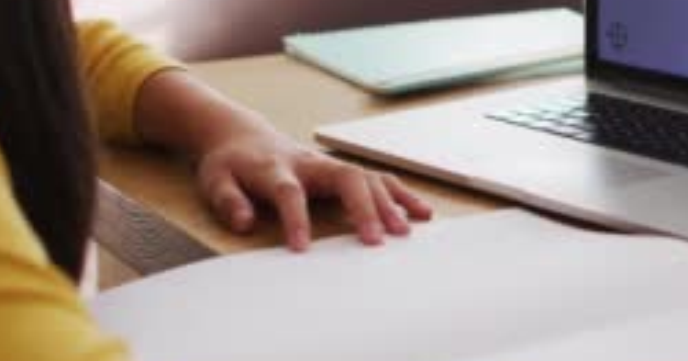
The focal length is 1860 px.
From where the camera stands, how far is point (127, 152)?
3.84ft

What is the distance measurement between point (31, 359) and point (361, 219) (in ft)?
1.09

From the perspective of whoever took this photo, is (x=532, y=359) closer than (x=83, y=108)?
Yes

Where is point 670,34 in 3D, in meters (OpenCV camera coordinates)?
(0.21, -0.09, 1.17)

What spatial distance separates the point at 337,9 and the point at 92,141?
1668 mm

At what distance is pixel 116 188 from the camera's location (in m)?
1.09

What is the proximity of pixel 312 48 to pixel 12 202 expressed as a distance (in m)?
0.66

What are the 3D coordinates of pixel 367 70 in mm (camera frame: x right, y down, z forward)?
(16, -76, 1283)

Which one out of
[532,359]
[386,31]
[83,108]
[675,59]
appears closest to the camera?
[532,359]

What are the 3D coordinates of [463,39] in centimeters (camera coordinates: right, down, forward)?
(9, -10, 136)

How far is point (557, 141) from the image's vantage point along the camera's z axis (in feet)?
3.59

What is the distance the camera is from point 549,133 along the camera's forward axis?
111 cm

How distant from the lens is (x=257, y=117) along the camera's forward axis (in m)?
1.13

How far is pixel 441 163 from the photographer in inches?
41.5

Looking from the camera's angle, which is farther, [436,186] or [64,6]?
[436,186]

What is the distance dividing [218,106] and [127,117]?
69 millimetres

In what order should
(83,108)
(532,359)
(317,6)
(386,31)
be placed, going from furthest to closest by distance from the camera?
(317,6) > (386,31) > (83,108) > (532,359)

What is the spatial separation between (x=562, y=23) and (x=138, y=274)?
0.43 meters

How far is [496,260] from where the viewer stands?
884 millimetres

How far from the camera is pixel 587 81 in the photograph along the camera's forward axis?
1.23 meters

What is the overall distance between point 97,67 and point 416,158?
0.25 metres

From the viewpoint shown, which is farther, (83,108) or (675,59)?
(675,59)

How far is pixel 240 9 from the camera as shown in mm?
2506
